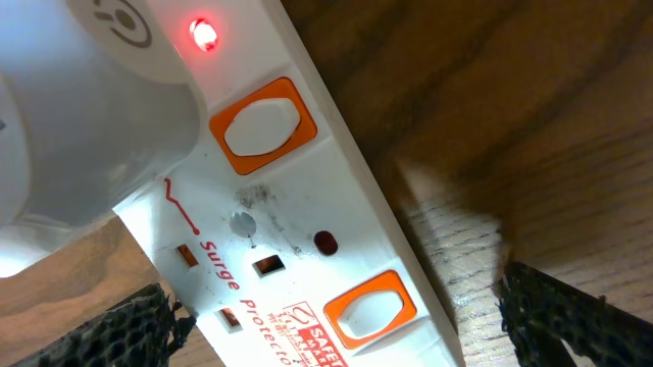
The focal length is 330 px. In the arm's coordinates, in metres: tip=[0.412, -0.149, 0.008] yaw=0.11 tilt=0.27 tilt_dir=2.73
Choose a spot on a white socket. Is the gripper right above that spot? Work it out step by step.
White socket: at (307, 234)
Going straight down, the gripper lands at: (322, 303)
Offset right in the picture ~ -0.002 m
Offset up in the picture ~ 0.025 m
Picture right, in the arm's axes = (cos(yaw), sin(yaw)) = (cos(0.11), sin(0.11)) = (0.994, 0.110)
Picture up, in the arm's axes = (-sin(yaw), cos(yaw)) = (-0.110, 0.994)
Move = offset right * picture right + offset up * picture up = -0.002 * (0.994, 0.110) + 0.025 * (-0.110, 0.994) = (-0.005, 0.025) m
Goal = tip + move = (0.412, -0.149) + (-0.005, 0.025) = (0.407, -0.124) m
Length of the move = sqrt((-0.005)**2 + 0.025**2) = 0.025 m
Lined up (within 0.02 m)? 0.025 >= 0.02, so no
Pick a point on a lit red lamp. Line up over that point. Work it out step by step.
Lit red lamp: at (205, 34)
Going straight down, the gripper lands at: (322, 303)
Offset right in the picture ~ -0.023 m
Offset up in the picture ~ 0.070 m
Picture right, in the arm's axes = (cos(yaw), sin(yaw)) = (cos(0.11), sin(0.11)) = (0.994, 0.110)
Picture up, in the arm's axes = (-sin(yaw), cos(yaw)) = (-0.110, 0.994)
Move = offset right * picture right + offset up * picture up = -0.023 * (0.994, 0.110) + 0.070 * (-0.110, 0.994) = (-0.031, 0.067) m
Goal = tip + move = (0.412, -0.149) + (-0.031, 0.067) = (0.381, -0.082) m
Length of the move = sqrt((-0.031)**2 + 0.067**2) = 0.074 m
Lined up before moving (within 0.02 m)? 0.074 >= 0.02, so no
